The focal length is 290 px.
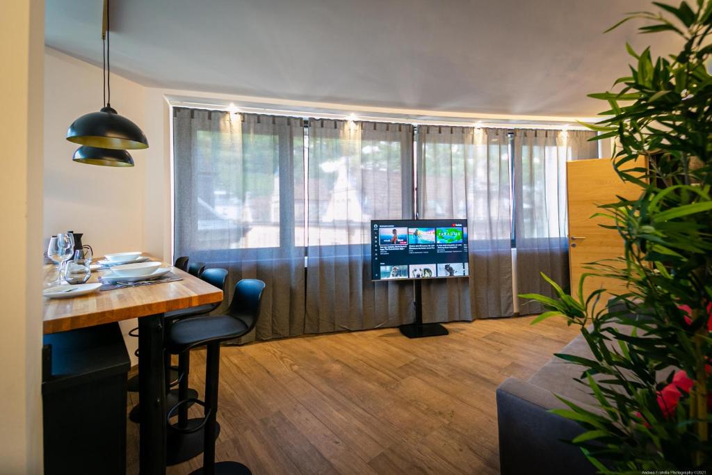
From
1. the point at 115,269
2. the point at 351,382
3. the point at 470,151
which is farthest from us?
the point at 470,151

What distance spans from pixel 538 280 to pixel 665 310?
3.81 metres

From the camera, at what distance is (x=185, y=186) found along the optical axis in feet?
9.55

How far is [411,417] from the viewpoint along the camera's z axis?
1.88m

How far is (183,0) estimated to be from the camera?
1.72 meters

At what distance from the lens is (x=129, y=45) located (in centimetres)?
216

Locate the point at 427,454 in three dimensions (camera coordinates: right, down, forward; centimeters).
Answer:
(39, 117, 157)

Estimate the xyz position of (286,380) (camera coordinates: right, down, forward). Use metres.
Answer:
(-0.56, 1.15, 2.36)

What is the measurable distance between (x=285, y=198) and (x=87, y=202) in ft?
5.49

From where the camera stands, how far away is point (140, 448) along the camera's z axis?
1162 millimetres

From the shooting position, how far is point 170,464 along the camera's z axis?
5.01 feet

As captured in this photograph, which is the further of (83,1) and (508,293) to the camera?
(508,293)

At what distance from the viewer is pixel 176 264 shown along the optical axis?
2502mm

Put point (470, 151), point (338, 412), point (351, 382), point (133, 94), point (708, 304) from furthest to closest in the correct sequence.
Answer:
point (470, 151) > point (133, 94) > point (351, 382) > point (338, 412) > point (708, 304)

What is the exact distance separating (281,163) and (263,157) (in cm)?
19

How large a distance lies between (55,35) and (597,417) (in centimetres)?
346

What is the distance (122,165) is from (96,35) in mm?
888

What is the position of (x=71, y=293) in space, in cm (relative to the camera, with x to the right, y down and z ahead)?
(-108, 21, 111)

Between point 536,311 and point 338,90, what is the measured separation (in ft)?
12.1

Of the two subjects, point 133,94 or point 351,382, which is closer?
point 351,382

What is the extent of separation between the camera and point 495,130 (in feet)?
12.4

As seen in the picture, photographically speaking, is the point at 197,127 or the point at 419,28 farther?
the point at 197,127

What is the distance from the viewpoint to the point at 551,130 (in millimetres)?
3936
